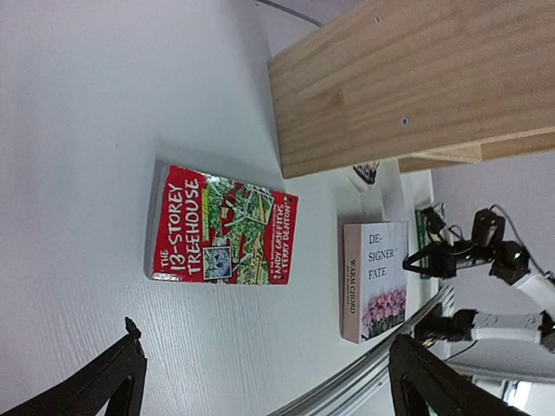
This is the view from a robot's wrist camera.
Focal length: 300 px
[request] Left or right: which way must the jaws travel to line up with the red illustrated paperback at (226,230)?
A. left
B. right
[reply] A
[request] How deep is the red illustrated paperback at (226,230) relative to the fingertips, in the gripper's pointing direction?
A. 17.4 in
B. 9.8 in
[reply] B
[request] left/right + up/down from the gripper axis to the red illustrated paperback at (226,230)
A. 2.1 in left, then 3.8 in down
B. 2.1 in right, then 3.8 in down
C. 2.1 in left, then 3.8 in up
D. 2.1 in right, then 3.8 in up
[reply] A
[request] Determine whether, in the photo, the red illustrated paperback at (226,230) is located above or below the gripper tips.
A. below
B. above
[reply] B
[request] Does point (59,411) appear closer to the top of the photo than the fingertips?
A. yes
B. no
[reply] B
